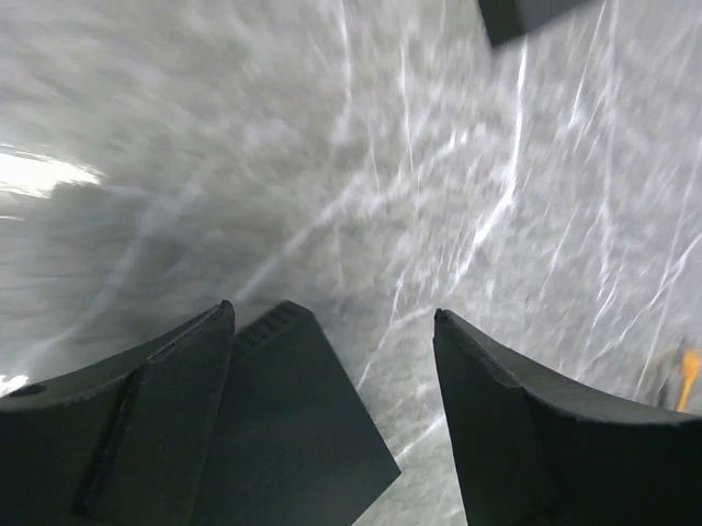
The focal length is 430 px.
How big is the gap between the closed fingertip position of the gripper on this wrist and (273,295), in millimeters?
47

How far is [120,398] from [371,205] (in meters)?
0.152

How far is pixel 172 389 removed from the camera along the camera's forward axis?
100 millimetres

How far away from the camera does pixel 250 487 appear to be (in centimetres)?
16.3

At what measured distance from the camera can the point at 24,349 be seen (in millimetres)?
142

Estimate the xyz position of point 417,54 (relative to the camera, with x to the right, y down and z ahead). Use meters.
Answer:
(0.034, -0.106, 0.214)

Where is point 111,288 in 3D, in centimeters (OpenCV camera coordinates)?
(-8.6, 0.8, 15.4)

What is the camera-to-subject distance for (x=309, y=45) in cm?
18.4

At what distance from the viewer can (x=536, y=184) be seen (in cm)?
27.6

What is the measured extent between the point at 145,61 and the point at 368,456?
182 mm

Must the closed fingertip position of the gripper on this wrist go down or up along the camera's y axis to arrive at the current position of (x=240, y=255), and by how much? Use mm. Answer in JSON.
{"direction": "up", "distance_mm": 22}

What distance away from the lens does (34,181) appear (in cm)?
13.9

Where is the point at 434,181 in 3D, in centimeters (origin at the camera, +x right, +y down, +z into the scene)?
(4.6, -4.5, 23.0)

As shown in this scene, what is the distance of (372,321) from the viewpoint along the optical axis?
21.7 cm

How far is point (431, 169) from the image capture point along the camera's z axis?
8.95 inches

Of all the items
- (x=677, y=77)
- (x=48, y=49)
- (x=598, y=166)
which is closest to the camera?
(x=48, y=49)

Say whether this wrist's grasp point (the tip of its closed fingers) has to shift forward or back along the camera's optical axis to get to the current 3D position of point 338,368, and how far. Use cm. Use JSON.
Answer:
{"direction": "forward", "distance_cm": 2.9}

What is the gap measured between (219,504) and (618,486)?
0.480ft

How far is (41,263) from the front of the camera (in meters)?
0.142

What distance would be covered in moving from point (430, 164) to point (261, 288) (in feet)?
0.363

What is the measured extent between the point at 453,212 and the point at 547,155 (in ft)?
0.302

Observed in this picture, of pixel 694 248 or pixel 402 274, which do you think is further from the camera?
pixel 694 248

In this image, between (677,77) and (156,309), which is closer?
(156,309)

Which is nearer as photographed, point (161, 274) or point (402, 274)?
point (161, 274)

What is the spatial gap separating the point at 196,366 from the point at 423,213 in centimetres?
14.9

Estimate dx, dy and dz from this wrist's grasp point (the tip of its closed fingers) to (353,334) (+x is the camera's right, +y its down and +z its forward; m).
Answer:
(0.008, 0.016, 0.063)

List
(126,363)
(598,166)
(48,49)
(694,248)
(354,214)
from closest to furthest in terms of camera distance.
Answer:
(126,363) < (48,49) < (354,214) < (598,166) < (694,248)
